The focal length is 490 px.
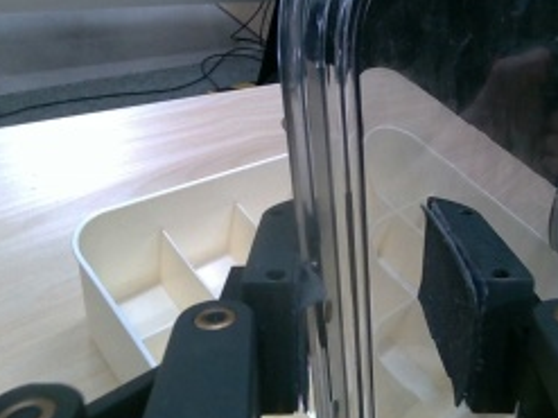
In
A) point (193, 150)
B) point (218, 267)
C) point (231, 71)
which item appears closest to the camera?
point (218, 267)

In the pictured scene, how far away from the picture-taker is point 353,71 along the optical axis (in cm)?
7.7

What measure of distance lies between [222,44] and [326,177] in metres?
2.103

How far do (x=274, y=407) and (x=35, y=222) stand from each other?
0.327 m

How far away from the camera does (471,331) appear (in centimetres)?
7.6

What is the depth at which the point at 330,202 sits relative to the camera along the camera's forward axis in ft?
0.272

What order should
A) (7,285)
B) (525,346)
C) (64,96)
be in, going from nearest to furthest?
(525,346) → (7,285) → (64,96)

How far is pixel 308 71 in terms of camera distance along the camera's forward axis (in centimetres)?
7.9

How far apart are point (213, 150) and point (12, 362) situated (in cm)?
24.7

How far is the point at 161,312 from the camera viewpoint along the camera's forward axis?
32.7 cm

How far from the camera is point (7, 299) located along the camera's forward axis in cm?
31.2

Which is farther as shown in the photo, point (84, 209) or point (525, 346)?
point (84, 209)

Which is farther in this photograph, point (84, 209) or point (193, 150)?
point (193, 150)

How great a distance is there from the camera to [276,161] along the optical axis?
352mm

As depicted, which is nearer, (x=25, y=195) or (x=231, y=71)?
(x=25, y=195)

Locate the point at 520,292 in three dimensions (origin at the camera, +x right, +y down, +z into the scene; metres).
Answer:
(0.037, 0.013, 0.073)

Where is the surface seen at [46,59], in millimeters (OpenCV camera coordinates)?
(-761, -491, 1677)

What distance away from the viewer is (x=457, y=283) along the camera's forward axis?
8.1 cm

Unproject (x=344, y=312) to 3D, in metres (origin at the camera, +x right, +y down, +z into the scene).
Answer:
(0.012, 0.018, 0.086)

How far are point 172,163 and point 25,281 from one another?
0.520ft

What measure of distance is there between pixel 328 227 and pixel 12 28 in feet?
5.767

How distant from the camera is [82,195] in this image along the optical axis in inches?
15.28

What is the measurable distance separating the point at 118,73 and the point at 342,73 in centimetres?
182.3
